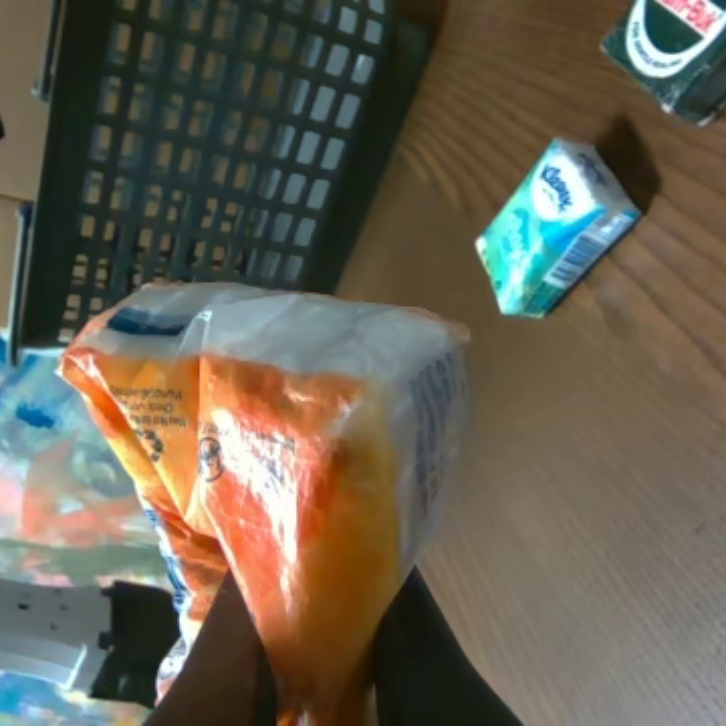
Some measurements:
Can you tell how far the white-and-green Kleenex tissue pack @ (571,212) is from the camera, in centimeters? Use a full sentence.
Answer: The estimated depth of the white-and-green Kleenex tissue pack @ (571,212) from the camera is 29.2cm.
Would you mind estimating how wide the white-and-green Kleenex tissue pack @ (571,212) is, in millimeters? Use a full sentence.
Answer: A gripper closing on the white-and-green Kleenex tissue pack @ (571,212) needs an opening of about 52mm.
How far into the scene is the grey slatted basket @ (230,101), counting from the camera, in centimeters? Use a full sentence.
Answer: The grey slatted basket @ (230,101) sits 49.8cm from the camera.
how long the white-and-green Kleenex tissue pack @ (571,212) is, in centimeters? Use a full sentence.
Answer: The object referred to as the white-and-green Kleenex tissue pack @ (571,212) is roughly 7.5cm long.
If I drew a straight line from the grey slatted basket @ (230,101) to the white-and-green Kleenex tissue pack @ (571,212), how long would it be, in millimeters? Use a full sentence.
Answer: The white-and-green Kleenex tissue pack @ (571,212) lies at a distance from the grey slatted basket @ (230,101) of about 300mm.
